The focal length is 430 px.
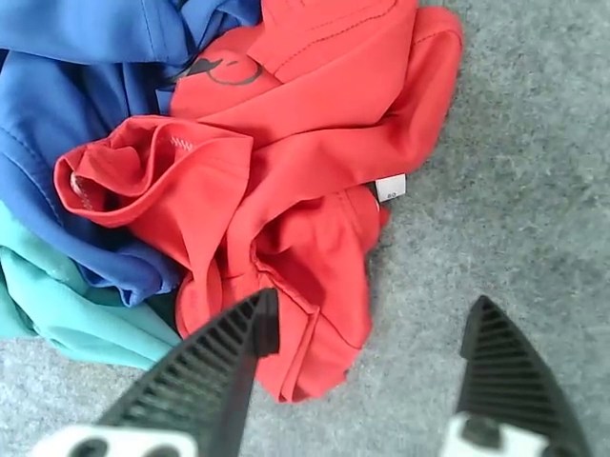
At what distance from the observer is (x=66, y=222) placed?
6.90 inches

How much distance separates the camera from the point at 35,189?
16.9 centimetres

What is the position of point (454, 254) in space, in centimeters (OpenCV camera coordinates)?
(8.3, 1.4, 23.7)

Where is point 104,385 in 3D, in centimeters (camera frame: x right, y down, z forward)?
(-12.0, 9.4, 26.0)

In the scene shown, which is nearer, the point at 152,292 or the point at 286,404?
the point at 152,292

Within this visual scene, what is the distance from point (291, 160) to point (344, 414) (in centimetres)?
15.2

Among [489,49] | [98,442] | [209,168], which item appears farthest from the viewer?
[489,49]

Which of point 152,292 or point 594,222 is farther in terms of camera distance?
point 594,222

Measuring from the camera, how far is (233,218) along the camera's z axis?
182 millimetres

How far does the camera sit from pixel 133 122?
20.1cm

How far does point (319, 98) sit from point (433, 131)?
5.7 centimetres

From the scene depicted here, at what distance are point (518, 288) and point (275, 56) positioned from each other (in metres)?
0.176

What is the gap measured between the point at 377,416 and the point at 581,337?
0.392ft

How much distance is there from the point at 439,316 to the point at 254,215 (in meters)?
0.125

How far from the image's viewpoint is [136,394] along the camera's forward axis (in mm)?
83

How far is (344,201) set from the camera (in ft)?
0.667

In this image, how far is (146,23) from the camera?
20.3 centimetres

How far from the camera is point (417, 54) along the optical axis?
19.6 cm

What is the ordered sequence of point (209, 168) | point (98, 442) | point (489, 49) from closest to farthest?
1. point (98, 442)
2. point (209, 168)
3. point (489, 49)

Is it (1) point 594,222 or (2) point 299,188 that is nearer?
(2) point 299,188

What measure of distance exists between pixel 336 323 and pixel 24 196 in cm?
15.1

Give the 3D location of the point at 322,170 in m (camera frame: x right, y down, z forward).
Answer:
(0.009, -0.026, 0.191)

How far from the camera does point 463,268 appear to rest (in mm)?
237
